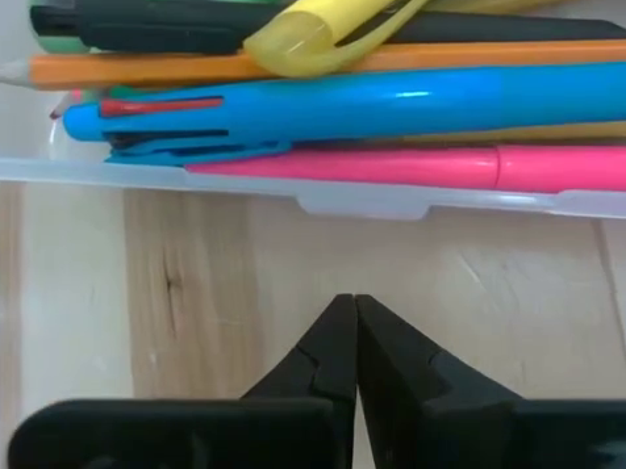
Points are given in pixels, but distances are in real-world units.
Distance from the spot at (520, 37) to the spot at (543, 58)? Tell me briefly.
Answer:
About 8 mm apart.
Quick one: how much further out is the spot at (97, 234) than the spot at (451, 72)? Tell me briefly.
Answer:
38 mm behind.
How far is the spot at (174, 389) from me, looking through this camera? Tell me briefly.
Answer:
Roughly 120 mm from the viewpoint.
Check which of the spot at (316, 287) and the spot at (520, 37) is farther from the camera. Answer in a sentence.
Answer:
The spot at (316, 287) is the farther one.
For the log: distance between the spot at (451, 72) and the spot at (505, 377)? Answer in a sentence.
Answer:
It comes to 77 mm.
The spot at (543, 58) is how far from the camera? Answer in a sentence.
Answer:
It's 95 mm away.
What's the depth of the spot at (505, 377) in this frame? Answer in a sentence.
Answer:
It's 110 mm away.
